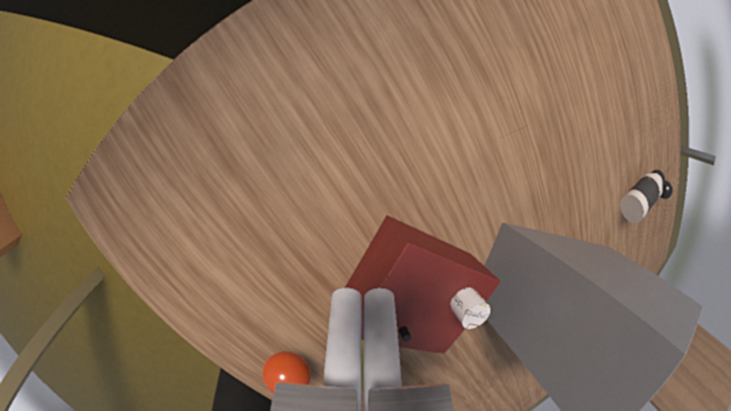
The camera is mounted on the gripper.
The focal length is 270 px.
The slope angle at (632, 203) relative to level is 90°.
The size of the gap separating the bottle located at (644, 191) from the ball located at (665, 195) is 0.06 m.
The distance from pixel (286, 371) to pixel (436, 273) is 0.14 m.
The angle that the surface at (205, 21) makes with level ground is 90°.
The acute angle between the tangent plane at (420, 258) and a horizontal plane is 0°.
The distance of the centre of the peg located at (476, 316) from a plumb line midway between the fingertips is 0.09 m.
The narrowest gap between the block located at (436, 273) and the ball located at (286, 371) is 0.06 m.
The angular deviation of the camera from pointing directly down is 22°.
